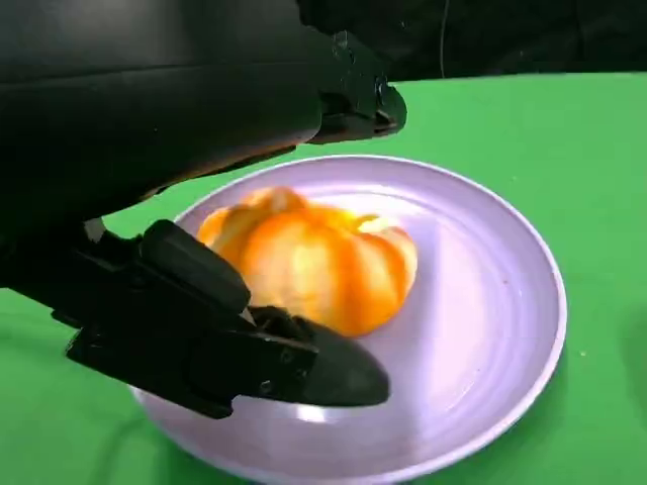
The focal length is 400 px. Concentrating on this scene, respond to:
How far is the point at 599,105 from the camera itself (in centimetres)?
35.5

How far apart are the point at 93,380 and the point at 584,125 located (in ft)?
1.28

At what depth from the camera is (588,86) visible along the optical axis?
390 mm

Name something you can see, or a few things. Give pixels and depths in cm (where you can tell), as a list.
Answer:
- plate [485, 303]: 19.4 cm
- bread [318, 264]

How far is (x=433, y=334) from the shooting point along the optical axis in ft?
0.61

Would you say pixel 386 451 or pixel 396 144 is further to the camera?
pixel 396 144

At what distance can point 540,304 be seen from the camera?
179 millimetres

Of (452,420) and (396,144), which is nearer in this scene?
(452,420)

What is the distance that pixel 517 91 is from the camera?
1.291ft

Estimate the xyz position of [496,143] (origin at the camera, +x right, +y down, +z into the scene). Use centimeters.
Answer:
(13.4, -8.1, 31.8)

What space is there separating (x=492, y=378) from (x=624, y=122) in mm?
288

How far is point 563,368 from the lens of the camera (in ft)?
0.55

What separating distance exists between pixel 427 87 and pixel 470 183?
0.22 metres

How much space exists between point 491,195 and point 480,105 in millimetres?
185

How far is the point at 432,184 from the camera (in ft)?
0.82

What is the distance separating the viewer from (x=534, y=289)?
18.8cm

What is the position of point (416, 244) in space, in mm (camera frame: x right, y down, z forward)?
(50, 0, 231)

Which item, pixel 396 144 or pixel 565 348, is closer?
pixel 565 348
